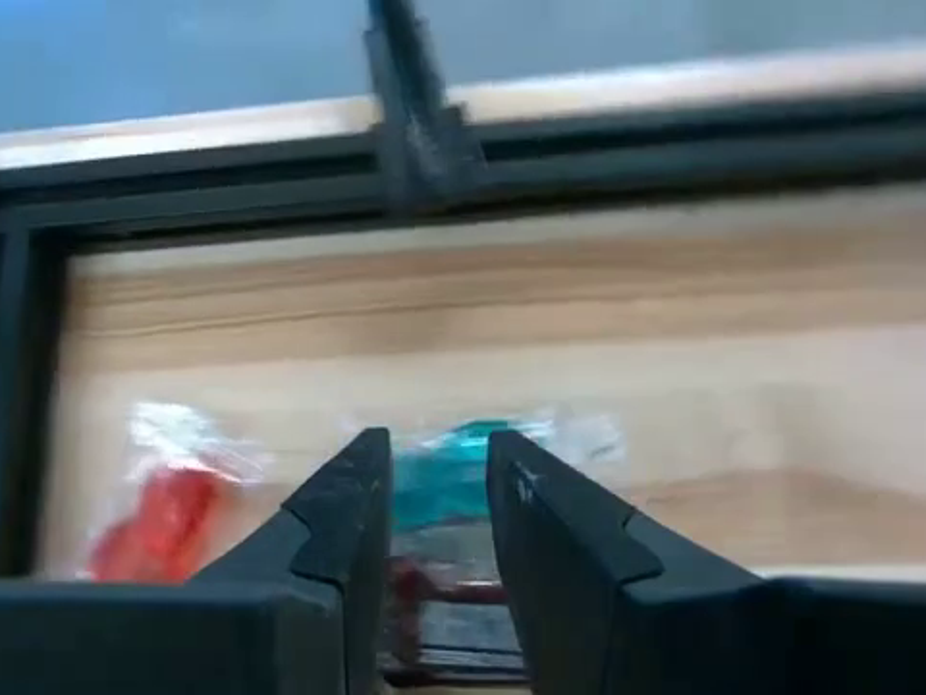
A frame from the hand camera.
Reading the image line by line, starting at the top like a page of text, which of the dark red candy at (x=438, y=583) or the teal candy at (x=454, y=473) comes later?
The dark red candy
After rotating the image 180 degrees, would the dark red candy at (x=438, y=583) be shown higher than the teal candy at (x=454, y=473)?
Yes
